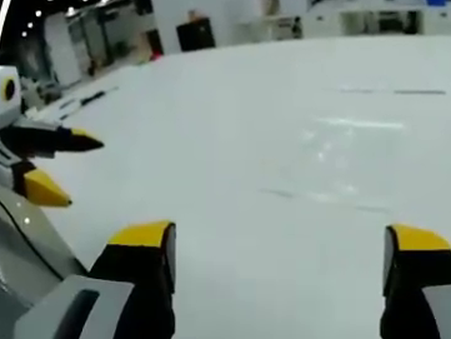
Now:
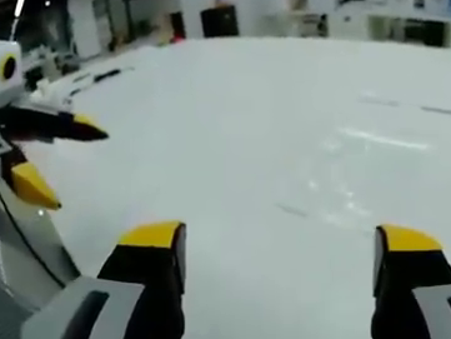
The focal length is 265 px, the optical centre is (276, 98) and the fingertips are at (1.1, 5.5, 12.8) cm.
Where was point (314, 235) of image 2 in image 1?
[305, 216]
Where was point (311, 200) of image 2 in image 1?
[299, 185]
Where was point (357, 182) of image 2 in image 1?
[342, 165]
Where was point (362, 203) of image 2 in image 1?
[348, 183]
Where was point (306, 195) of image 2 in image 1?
[294, 181]
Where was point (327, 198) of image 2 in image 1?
[313, 182]
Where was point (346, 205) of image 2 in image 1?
[333, 186]
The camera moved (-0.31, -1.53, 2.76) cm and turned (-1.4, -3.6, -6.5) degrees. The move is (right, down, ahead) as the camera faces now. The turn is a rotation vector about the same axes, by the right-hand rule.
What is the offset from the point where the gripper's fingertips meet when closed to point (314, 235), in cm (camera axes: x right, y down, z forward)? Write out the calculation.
Same point in image 1: (305, 216)
Lens distortion: too large to triangulate
Depth by eye ≈ 26.3 cm
Right of the camera ≈ 4.1 cm
Down from the camera ≈ 15.2 cm
From the fingertips = (right, down, depth) - fingertips = (4.1, 15.2, 26.3) - (1.1, 5.5, 12.8) = (3.0, 9.7, 13.5) cm
Between the fingers? no
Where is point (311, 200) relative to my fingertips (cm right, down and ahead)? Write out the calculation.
Same point in image 1: (299, 185)
Lens distortion: too large to triangulate
Depth by eye ≈ 31.4 cm
Right of the camera ≈ 4.4 cm
Down from the camera ≈ 12.9 cm
From the fingertips = (right, down, depth) - fingertips = (4.4, 12.9, 31.4) - (1.1, 5.5, 12.8) = (3.3, 7.4, 18.6) cm
Between the fingers? no
